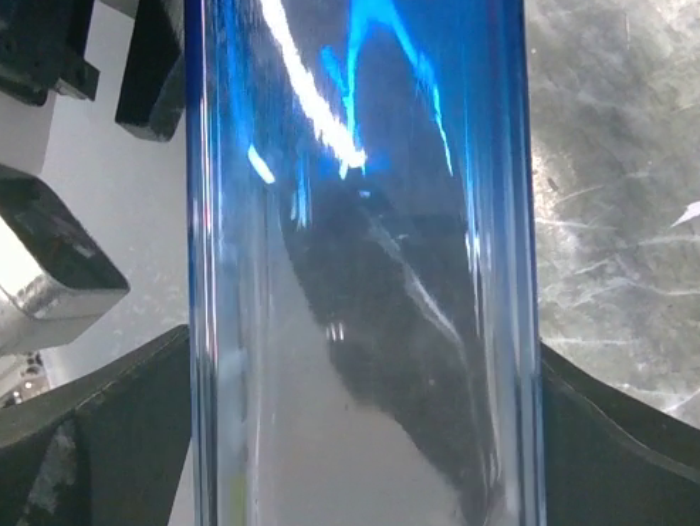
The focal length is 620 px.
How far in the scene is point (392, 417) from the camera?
0.10 m

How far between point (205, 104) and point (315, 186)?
0.079 feet

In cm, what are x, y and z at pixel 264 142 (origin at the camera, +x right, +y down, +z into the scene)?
(-1.4, -2.0, 10.6)

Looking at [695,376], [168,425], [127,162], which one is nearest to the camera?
[168,425]

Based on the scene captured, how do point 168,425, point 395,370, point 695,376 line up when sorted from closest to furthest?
1. point 395,370
2. point 168,425
3. point 695,376

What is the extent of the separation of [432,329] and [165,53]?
109mm

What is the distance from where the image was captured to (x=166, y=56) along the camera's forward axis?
0.535ft

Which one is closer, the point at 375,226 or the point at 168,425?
the point at 375,226

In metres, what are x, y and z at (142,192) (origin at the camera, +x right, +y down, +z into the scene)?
(-0.186, -0.063, 0.558)

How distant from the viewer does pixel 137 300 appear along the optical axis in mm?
569

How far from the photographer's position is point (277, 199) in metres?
0.10

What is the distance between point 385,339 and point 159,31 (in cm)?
10.5

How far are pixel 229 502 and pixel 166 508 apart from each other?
28 millimetres

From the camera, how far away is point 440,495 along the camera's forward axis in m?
0.10

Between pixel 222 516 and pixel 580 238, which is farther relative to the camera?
pixel 580 238

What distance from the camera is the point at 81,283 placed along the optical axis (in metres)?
0.14

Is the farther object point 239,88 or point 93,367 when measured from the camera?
point 93,367

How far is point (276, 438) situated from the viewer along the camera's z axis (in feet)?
0.34

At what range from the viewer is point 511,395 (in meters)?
0.10

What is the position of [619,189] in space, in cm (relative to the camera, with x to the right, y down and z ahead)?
(14.8, -4.0, 33.2)

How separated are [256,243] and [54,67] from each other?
0.07m

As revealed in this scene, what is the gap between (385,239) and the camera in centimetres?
10.4
